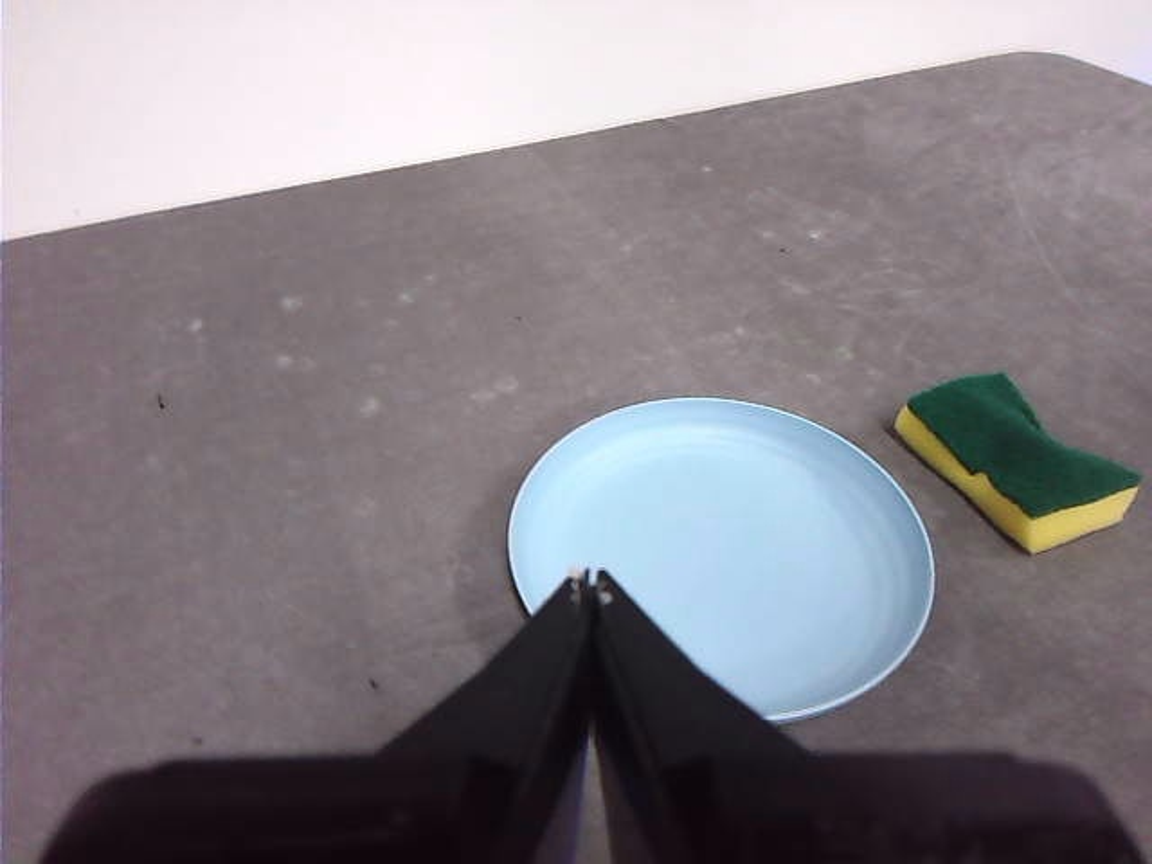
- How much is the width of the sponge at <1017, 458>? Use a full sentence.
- The breadth of the sponge at <1017, 458> is about 5.9 centimetres.
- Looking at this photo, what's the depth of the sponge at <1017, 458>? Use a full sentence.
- The sponge at <1017, 458> appears at a camera distance of 43.4 centimetres.
